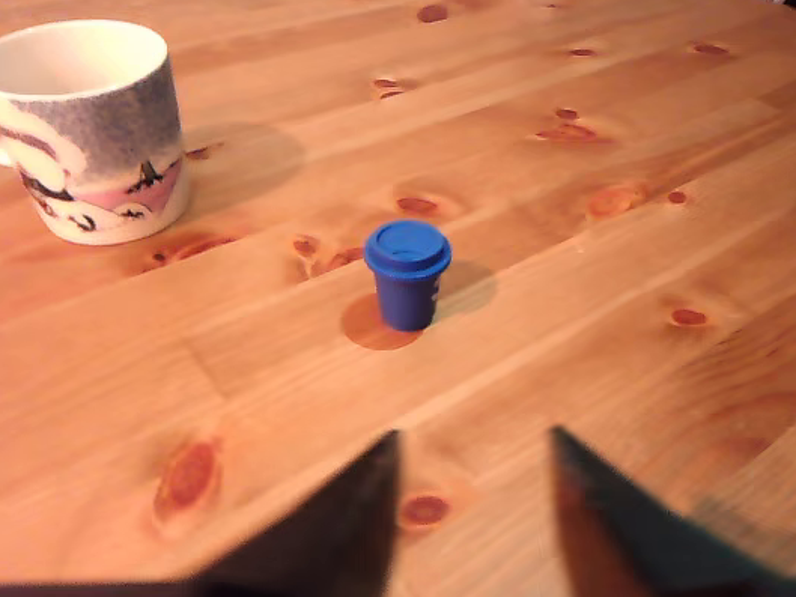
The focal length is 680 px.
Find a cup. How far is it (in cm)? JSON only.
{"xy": [71, 134], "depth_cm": 28.8}
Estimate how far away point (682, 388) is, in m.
0.29
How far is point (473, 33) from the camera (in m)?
0.56
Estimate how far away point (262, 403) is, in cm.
26.9
